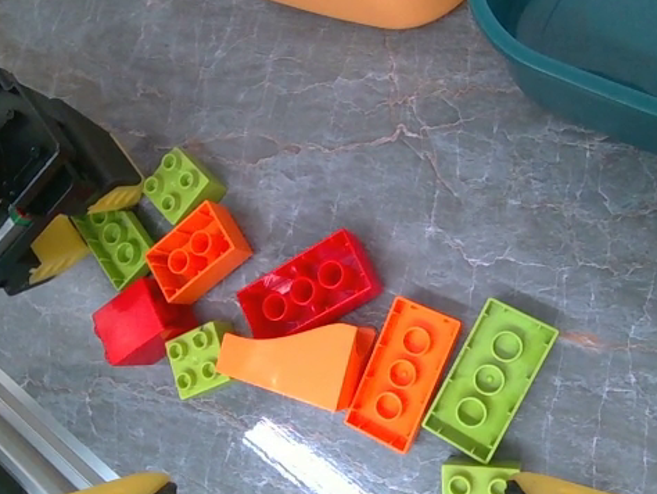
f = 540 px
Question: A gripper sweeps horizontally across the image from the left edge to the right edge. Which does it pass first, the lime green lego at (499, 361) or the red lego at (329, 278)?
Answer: The red lego.

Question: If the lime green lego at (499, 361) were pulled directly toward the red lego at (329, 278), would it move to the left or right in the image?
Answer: Left.

